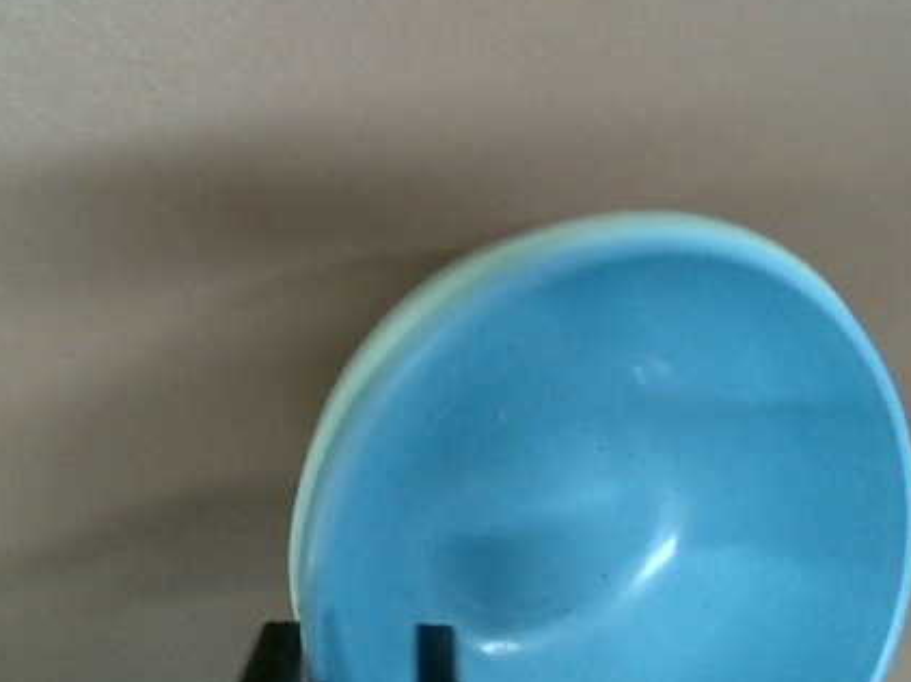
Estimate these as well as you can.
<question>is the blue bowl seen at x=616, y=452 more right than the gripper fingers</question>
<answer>yes</answer>
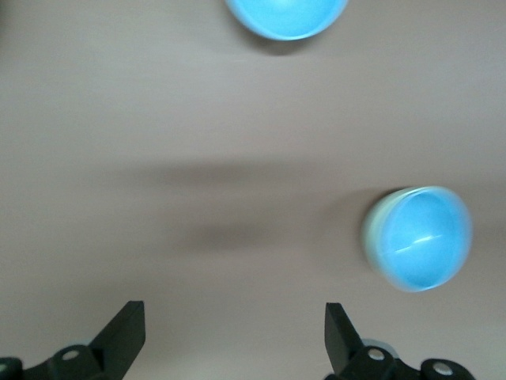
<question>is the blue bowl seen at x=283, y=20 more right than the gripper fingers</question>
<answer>yes</answer>
